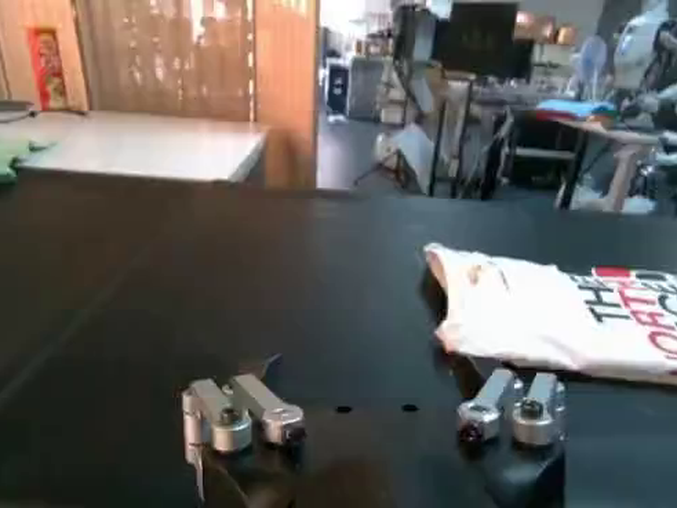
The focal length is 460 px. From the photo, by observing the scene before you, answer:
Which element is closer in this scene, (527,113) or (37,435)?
(37,435)

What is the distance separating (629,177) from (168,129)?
1760 millimetres

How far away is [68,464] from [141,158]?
0.711 m

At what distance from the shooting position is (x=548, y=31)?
21.850 ft

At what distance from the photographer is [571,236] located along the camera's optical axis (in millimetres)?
653

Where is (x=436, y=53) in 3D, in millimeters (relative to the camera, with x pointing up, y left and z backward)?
(1391, -680, -3138)

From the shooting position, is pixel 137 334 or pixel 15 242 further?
pixel 15 242

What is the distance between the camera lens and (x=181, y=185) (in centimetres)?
74.3

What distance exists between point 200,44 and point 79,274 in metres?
1.117

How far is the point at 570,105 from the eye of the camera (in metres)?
2.004

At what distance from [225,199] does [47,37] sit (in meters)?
0.886

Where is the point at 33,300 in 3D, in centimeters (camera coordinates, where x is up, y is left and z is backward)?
(-4.3, 28.4, -42.6)

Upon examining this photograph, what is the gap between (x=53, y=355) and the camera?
0.358 m

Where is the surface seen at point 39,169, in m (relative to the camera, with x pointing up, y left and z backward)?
(0.142, 0.501, -0.767)

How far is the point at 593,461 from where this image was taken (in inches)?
11.51

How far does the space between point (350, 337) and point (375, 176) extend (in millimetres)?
3615

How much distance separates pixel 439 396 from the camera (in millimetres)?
341

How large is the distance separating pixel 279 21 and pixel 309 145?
338 mm

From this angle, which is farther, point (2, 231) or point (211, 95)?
point (211, 95)

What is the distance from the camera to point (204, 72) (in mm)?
1402

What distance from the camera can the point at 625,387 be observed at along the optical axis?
36.0 centimetres

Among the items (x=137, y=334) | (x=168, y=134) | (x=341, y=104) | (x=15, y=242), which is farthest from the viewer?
(x=341, y=104)

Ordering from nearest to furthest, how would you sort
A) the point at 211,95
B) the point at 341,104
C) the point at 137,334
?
the point at 137,334 < the point at 211,95 < the point at 341,104
